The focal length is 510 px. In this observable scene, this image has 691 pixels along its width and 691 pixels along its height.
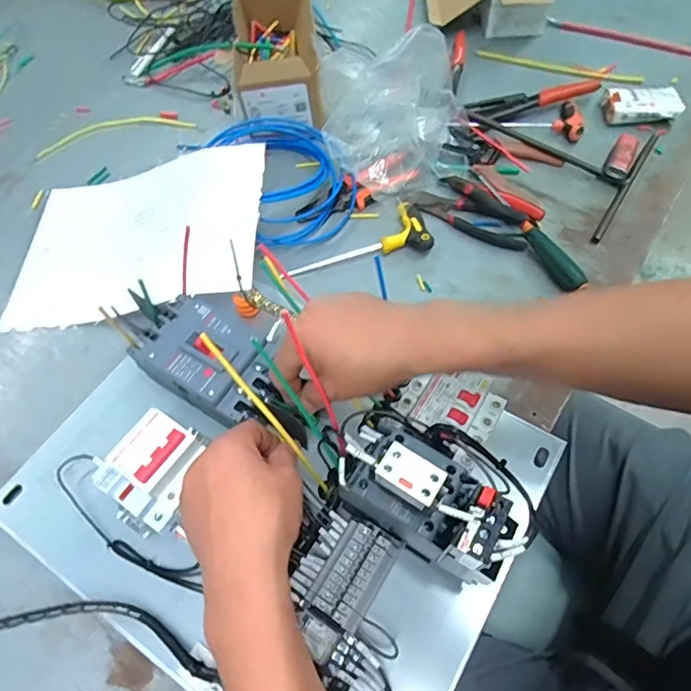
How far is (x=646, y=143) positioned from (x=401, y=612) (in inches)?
29.70

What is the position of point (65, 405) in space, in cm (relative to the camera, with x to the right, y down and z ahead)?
(-27.9, 6.0, 50.6)

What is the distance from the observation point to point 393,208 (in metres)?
0.61

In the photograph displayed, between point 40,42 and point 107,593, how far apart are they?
33.44 inches

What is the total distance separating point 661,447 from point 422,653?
0.49 m

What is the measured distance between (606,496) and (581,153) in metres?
0.41

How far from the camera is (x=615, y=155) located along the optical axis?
0.61 meters

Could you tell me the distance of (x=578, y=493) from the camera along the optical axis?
1.872ft

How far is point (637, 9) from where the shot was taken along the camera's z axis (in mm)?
855

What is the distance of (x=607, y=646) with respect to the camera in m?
0.46

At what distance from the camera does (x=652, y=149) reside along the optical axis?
0.63m

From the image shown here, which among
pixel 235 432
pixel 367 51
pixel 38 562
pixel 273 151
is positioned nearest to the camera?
pixel 235 432

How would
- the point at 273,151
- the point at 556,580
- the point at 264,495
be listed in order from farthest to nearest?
the point at 273,151 > the point at 556,580 > the point at 264,495

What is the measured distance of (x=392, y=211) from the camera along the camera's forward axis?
1.987 ft

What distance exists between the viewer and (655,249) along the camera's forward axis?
53.01 inches

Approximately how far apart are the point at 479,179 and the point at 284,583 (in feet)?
1.64

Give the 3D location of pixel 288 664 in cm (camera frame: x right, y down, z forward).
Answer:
(-3.0, 17.1, 27.3)

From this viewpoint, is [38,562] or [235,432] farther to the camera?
[38,562]

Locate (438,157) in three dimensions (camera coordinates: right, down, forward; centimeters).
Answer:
(11.5, -23.3, 63.1)

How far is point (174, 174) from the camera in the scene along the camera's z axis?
1.908 ft

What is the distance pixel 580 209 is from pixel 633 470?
0.985 feet

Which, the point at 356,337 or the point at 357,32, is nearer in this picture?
the point at 356,337

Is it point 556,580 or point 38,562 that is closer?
point 38,562
